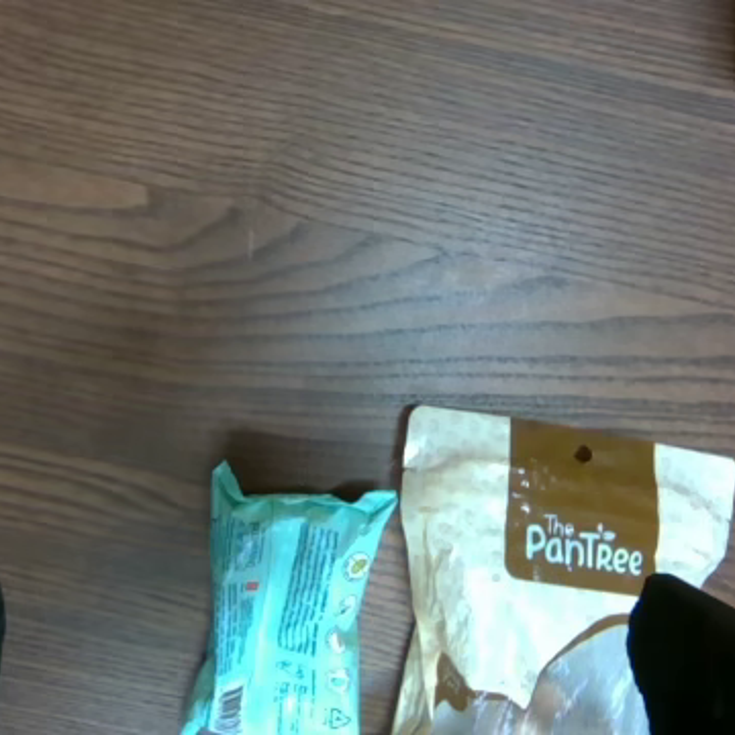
- If this photo were rotated a full 360 degrees, would the green packet located at (292, 542) end up to the left or right of the PanTree pouch located at (556, 511)? Format: JSON
- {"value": "left"}
- If the photo were rotated 180 degrees, which side of the PanTree pouch located at (556, 511) would the green packet located at (292, 542) be on, right or left? Format: JSON
- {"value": "right"}
